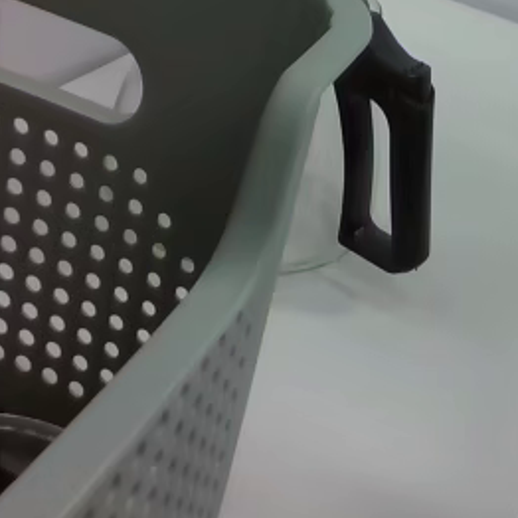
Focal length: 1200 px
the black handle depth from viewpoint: 48.1 cm
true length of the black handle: 10.6 cm
